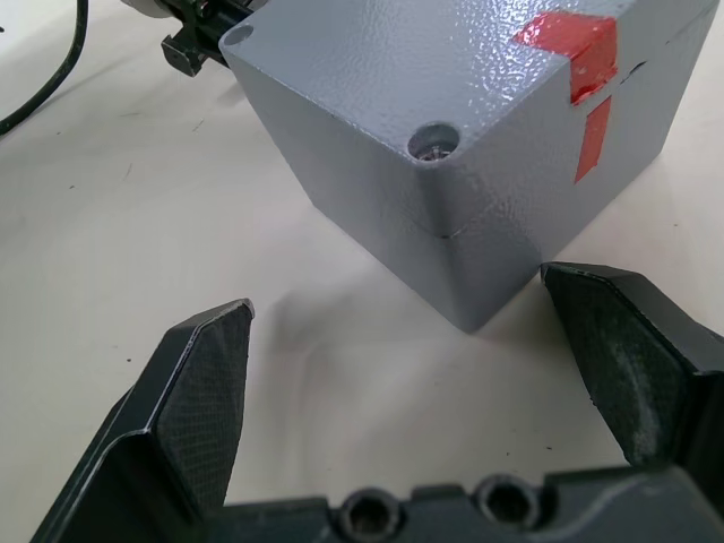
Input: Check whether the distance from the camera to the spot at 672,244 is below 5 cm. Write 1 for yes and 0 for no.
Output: 0
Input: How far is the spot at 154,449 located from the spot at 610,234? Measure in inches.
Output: 4.6
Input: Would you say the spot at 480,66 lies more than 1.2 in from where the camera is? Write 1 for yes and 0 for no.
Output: 1
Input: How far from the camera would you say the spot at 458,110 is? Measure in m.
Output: 0.072
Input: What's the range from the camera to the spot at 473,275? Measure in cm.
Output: 9.4
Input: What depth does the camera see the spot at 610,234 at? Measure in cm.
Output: 11.9
